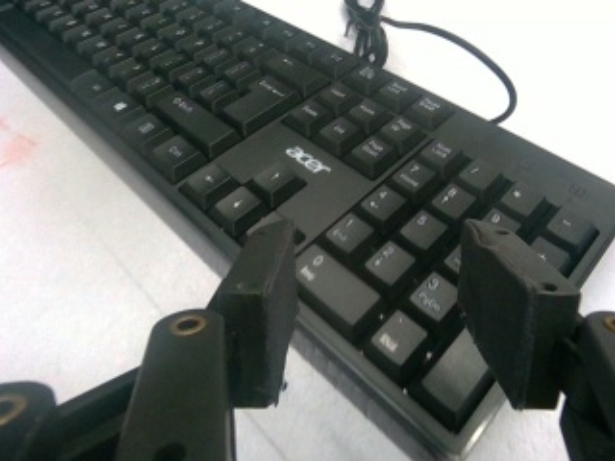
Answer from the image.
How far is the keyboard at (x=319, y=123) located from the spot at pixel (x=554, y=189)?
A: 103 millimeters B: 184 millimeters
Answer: A: 103 millimeters
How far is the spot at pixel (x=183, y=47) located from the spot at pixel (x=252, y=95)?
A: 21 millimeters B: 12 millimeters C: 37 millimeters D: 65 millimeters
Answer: D: 65 millimeters
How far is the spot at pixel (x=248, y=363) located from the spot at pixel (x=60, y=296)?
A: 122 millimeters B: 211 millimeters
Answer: A: 122 millimeters
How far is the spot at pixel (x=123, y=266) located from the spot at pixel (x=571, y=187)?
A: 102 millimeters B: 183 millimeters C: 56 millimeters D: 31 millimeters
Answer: B: 183 millimeters
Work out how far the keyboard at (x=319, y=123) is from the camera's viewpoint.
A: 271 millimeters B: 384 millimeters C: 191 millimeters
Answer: C: 191 millimeters
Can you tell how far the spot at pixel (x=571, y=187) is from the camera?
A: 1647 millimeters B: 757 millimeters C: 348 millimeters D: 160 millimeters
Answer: D: 160 millimeters
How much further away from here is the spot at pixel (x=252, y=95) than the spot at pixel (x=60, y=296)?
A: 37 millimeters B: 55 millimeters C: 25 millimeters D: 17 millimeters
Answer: A: 37 millimeters
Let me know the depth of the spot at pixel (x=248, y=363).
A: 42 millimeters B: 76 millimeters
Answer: B: 76 millimeters
